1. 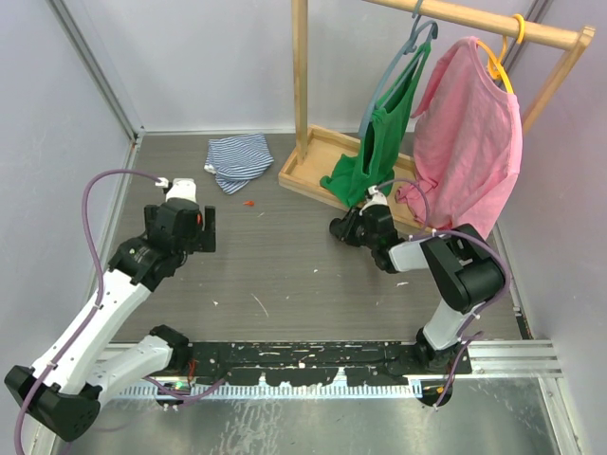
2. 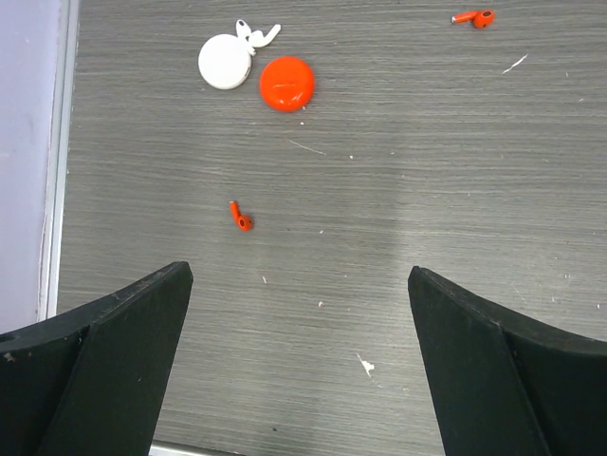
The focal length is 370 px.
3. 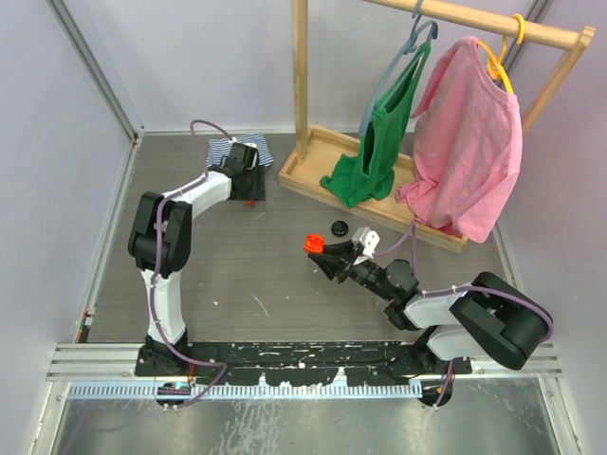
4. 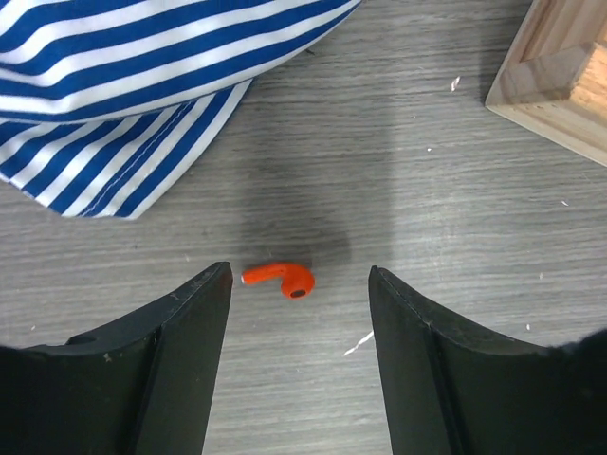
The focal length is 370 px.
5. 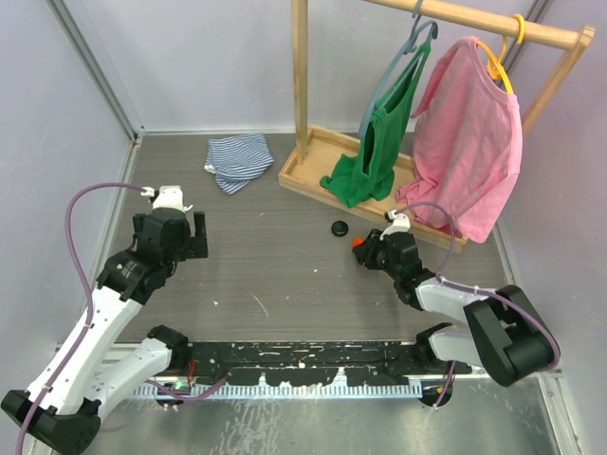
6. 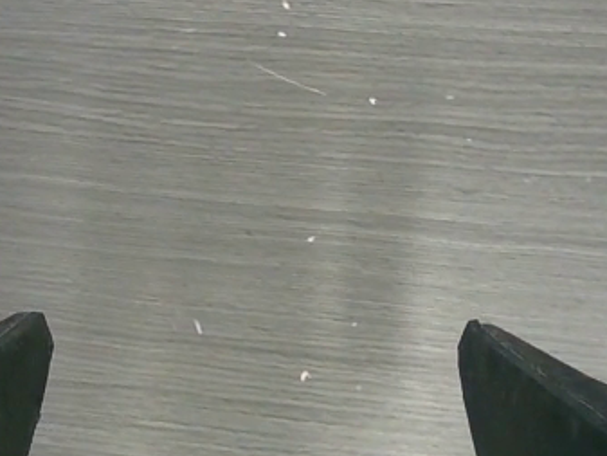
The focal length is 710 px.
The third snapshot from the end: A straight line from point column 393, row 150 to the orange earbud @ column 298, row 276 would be 67 mm long.
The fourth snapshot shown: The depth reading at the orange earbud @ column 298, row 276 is 161 mm.
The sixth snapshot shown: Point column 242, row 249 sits 342 mm from the camera.
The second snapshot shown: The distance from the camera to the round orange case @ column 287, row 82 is 325 mm.
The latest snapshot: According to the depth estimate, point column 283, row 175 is 344 mm from the camera.
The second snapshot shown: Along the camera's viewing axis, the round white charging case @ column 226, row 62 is 336 mm out.
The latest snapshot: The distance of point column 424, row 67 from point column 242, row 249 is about 123 mm.
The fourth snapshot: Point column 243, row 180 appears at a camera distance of 156 mm.
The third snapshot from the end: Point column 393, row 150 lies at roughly 155 mm from the camera.
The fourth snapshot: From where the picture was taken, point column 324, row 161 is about 155 mm away.
